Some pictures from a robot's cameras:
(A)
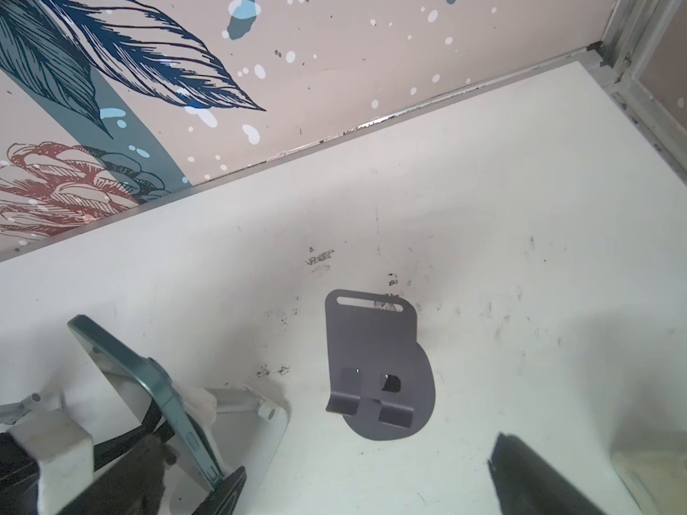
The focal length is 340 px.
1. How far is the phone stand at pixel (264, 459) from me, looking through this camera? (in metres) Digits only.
0.277
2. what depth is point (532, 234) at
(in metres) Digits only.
0.321
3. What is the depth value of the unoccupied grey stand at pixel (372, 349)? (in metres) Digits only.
0.220
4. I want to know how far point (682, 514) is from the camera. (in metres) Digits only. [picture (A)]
0.181
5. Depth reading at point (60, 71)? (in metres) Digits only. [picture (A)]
0.343
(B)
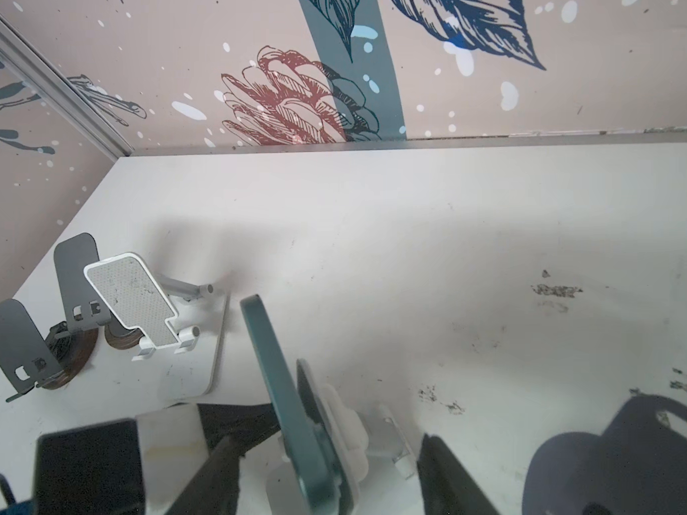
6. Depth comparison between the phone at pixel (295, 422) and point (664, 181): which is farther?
point (664, 181)
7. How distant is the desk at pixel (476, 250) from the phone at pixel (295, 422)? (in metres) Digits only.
0.247
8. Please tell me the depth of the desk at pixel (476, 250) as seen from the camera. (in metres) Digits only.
0.302
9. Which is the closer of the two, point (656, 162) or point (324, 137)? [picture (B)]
point (656, 162)
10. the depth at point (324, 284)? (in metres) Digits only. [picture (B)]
0.341
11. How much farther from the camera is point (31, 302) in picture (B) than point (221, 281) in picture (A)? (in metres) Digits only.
0.150
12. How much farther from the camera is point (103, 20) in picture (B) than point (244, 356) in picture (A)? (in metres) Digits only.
0.136
